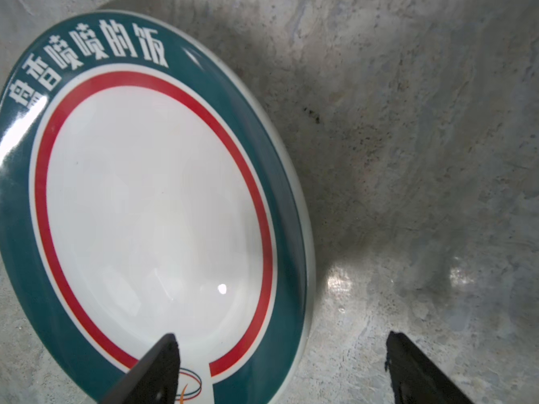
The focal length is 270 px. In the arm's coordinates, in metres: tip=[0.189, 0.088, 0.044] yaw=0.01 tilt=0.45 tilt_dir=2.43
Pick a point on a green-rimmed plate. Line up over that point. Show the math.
Green-rimmed plate: pixel (153, 225)
Where the gripper would land: (292, 320)
Gap right in the image ≈ -0.081 m
Gap up in the image ≈ 0.025 m
Image right, in the arm's axes = (cos(yaw), sin(yaw)) = (cos(0.01), sin(0.01)) = (1.000, 0.010)
Image up, in the arm's axes = (-sin(yaw), cos(yaw)) = (-0.010, 1.000)
Move = gap right × image right + gap up × image up = -0.081 × (1.000, 0.010) + 0.025 × (-0.010, 1.000) = (-0.081, 0.024) m
New position = tip + move = (0.189, 0.088) + (-0.081, 0.024) = (0.108, 0.112) m
Length of the move = √((-0.081)² + 0.024²) = 0.084 m
Already lined up (within 0.02 m)? 0.084 ≥ 0.02, so no
